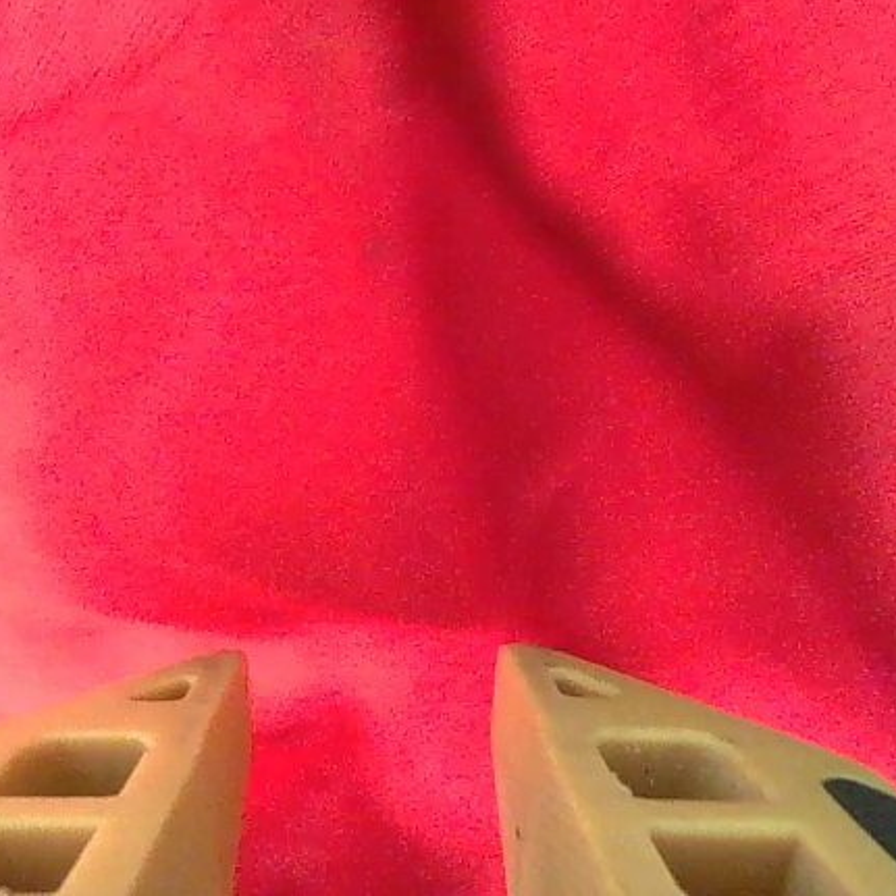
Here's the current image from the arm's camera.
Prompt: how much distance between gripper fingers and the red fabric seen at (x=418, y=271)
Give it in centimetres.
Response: 4.8cm

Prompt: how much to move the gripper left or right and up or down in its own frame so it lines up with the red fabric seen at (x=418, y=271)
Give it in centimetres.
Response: 0.5cm right / 4.3cm up

